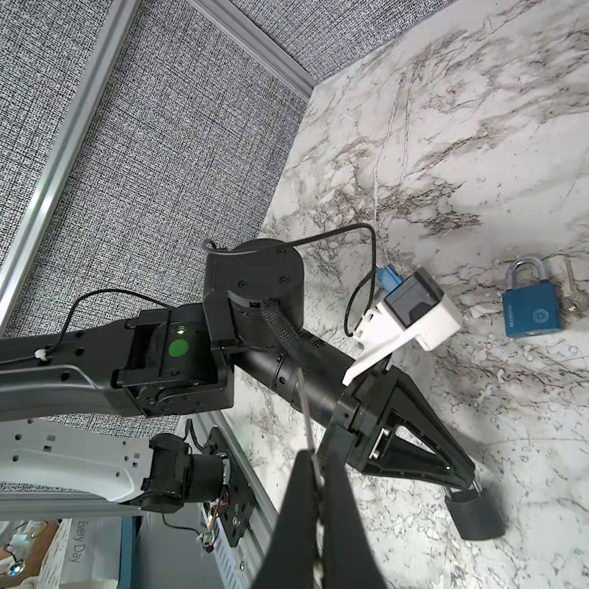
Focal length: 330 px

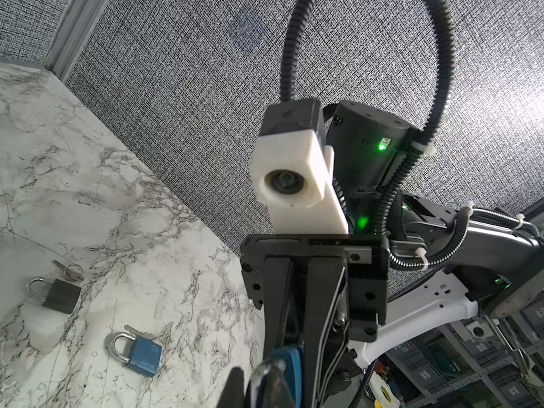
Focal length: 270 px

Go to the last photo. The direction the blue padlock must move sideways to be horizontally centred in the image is right.
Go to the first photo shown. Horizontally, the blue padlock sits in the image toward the right.
